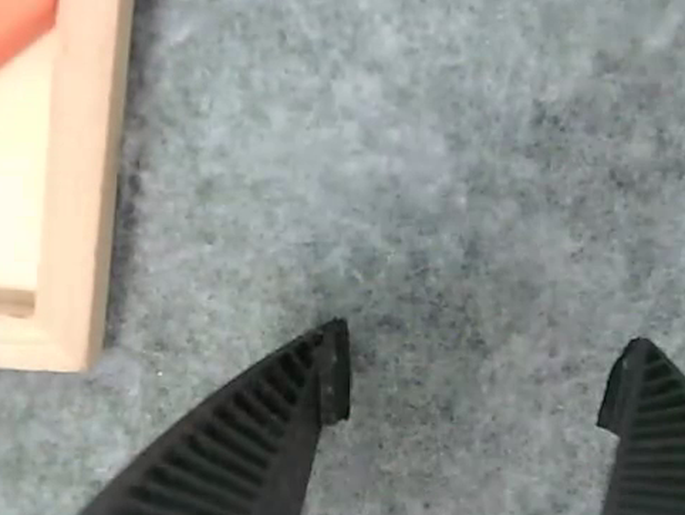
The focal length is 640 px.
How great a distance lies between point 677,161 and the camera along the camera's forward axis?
0.406 ft

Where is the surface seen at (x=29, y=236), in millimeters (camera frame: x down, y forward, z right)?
(-4, 117, -55)

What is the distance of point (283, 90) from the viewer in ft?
0.382

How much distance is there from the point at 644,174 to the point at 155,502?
104 millimetres

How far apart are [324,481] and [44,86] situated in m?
0.089

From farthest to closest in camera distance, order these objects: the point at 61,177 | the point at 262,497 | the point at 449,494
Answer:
the point at 449,494 → the point at 61,177 → the point at 262,497

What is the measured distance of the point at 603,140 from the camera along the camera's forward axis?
4.79 inches

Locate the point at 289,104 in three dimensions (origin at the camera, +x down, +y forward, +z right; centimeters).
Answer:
(-2.8, 11.7, -1.0)

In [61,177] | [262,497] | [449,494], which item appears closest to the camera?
[262,497]

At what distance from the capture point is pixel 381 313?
0.124 m

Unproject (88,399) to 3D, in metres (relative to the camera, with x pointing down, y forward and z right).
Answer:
(0.026, 0.125, -0.047)

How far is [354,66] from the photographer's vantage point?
116mm

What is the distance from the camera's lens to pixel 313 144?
118 millimetres

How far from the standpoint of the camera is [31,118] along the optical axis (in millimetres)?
114

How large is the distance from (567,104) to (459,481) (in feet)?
0.258

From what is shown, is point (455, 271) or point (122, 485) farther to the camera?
point (455, 271)

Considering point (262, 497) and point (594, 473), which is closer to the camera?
point (262, 497)

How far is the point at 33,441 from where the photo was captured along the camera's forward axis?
12.5 centimetres

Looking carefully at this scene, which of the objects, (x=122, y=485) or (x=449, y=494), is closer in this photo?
(x=122, y=485)

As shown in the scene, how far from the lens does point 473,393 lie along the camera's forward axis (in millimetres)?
129

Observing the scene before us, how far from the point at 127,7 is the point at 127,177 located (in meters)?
0.029

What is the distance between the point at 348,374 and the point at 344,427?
12mm
